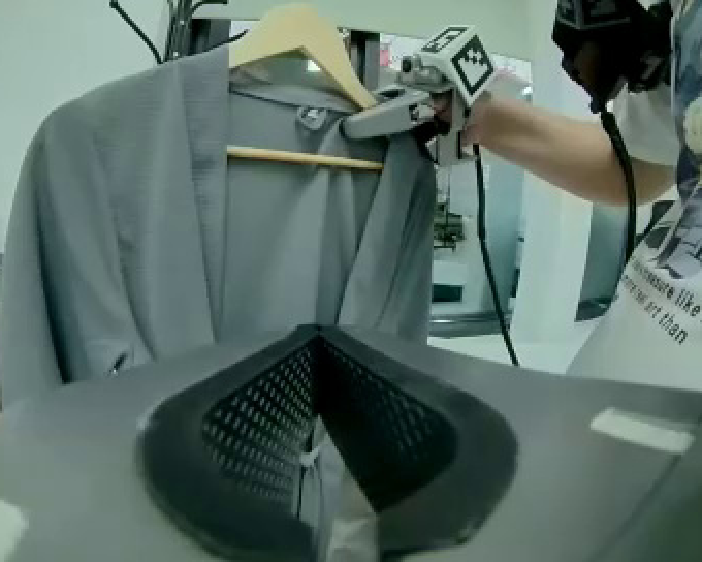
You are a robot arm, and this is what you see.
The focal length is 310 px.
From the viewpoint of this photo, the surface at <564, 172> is 37.2 cm away.
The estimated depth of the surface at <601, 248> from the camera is 170.4 cm.
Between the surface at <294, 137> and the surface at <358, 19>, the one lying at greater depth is the surface at <358, 19>.
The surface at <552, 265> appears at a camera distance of 120.9 cm.
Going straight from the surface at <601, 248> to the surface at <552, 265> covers 87.9 cm.
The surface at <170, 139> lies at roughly 22.1 cm from the camera.
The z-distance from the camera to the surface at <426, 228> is 38.2 cm.
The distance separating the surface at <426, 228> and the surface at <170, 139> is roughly 30.2 cm.
